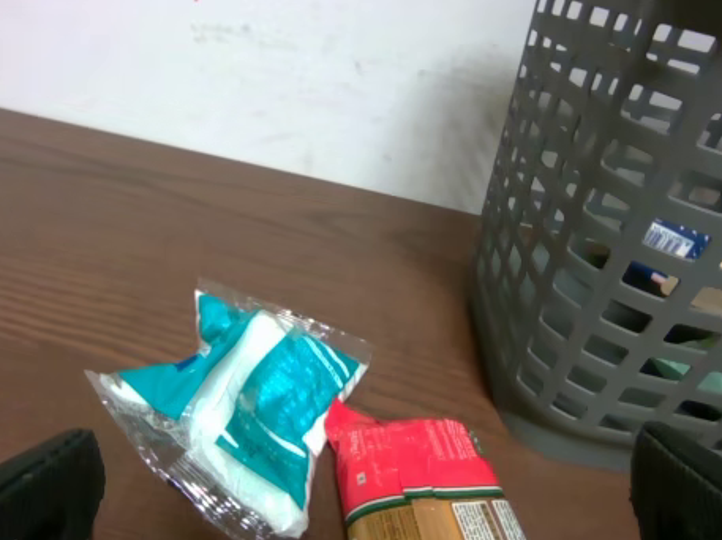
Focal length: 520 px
<question>Tell me the along-axis distance from the gripper's tips to the dark grey lattice basket located at (x=683, y=136).
[a] 3.1in
[b] 5.0in</question>
<answer>[b] 5.0in</answer>
<question>Sideways move to line up with the dark grey lattice basket located at (x=683, y=136), please.
[a] 5.1in to the right
[b] 5.1in to the left</question>
<answer>[a] 5.1in to the right</answer>
<question>Per the end effector's camera, does it need to go up or down to point at the dark grey lattice basket located at (x=683, y=136)?
[a] down
[b] up</question>
<answer>[b] up</answer>
